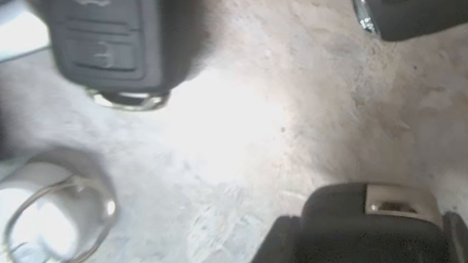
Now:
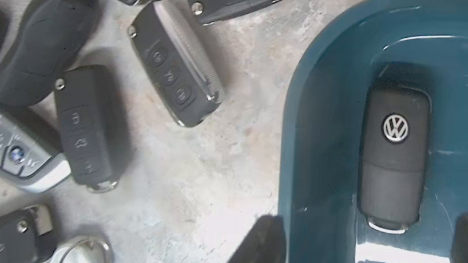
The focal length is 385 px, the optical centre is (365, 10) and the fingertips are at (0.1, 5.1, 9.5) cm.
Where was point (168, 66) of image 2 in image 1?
out of view
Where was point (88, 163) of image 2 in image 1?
[106, 47]
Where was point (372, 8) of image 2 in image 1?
out of view
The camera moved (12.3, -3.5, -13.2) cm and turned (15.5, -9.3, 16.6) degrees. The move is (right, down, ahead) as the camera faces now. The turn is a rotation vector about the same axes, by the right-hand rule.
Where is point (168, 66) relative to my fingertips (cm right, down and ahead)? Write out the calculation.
Match in image 1: out of view, so can't triangulate
Depth: about 21.2 cm
Right of the camera: about -10.8 cm
Down from the camera: about 2.9 cm
Offset = (right, down, depth) - fingertips = (-10.8, 2.9, 21.2) - (0.1, 5.1, 9.5) = (-10.9, -2.2, 11.7) cm
Between the fingers? no
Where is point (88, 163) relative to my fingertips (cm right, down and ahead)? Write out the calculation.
Match in image 1: (106, 47)
Lens distortion: small
With the camera's turn undone = (106, 47) rotated by (-15.5, 9.3, -16.6) degrees = (206, 214)
Disparity in x = 206 - 88 = 118 px
Pixels from centre = 206 - 365 = -159 px
Depth = (focal length * move right - pixels from centre * move ahead) / disparity = (385 * 12.3 - (-159) * (-13.2)) / 118 = (4735.5 - 2098.8) / 118 = 2636.7 / 118 = 22.3 cm
Right of the camera: about -16.0 cm
Down from the camera: about 8.3 cm
Offset = (right, down, depth) - fingertips = (-16.0, 8.3, 22.3) - (0.1, 5.1, 9.5) = (-16.1, 3.2, 12.8) cm
Between the fingers? no
